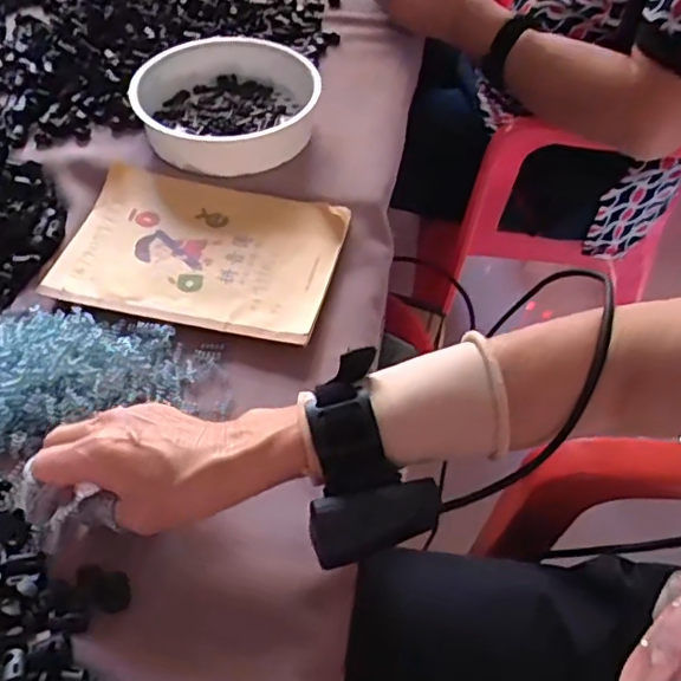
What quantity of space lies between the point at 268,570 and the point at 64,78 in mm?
501

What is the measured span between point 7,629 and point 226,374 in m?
0.202

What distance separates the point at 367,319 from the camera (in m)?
0.530

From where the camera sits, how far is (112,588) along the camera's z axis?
0.381m

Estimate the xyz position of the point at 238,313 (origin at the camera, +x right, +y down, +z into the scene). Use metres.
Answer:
(-0.076, -0.020, 0.503)

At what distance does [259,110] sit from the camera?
0.641 m

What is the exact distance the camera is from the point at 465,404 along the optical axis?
36.7 cm

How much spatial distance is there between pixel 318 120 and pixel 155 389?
32.0cm

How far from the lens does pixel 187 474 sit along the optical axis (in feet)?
1.169

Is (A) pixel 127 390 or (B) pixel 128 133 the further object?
(B) pixel 128 133

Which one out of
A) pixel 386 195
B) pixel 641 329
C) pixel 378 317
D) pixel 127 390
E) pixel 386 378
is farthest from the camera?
pixel 386 195

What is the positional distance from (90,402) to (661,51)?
56.1cm

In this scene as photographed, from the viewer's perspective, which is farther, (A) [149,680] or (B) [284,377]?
(B) [284,377]

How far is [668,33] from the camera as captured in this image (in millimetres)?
605

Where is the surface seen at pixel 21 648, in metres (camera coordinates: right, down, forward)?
(-0.162, 0.157, 0.345)

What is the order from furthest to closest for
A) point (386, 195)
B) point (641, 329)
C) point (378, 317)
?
point (386, 195), point (378, 317), point (641, 329)

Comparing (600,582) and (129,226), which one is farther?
(129,226)

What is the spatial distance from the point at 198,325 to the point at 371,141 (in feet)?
0.881

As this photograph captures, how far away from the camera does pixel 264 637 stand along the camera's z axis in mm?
375

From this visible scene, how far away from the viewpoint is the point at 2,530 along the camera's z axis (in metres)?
0.397

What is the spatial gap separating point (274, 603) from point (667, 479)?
0.876 feet

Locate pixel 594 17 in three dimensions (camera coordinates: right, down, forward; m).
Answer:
(0.274, -0.349, 0.733)

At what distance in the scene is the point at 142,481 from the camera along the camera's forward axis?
35.7 centimetres
